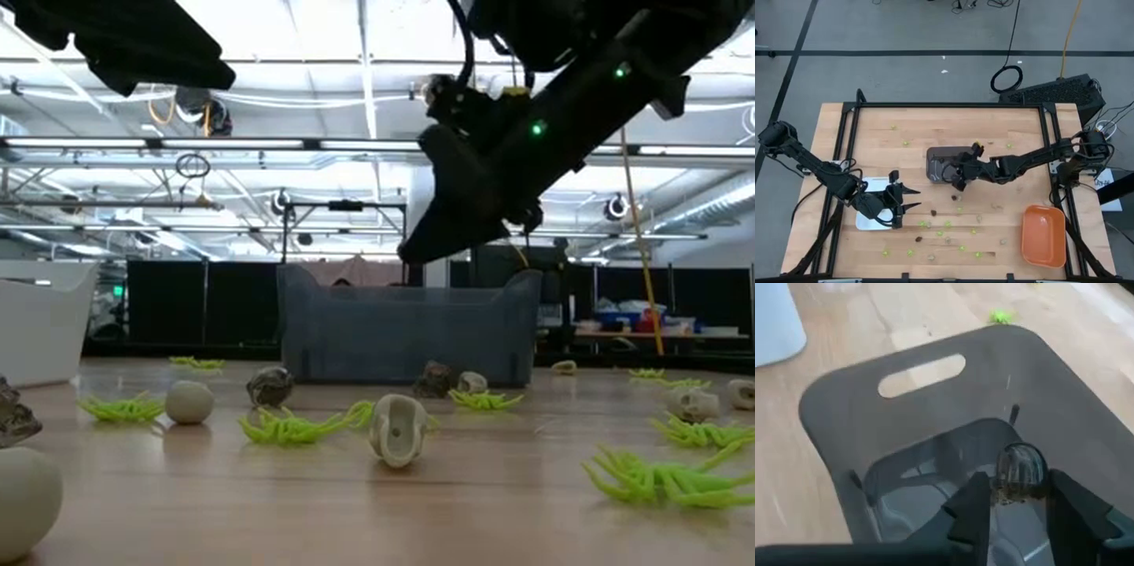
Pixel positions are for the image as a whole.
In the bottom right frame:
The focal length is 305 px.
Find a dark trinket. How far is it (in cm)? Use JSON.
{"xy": [1020, 470], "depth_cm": 10.0}
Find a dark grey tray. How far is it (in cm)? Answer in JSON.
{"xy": [1093, 449], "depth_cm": 17.2}
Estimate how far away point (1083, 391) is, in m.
0.165
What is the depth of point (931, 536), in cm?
6.2
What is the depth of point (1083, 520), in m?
0.068
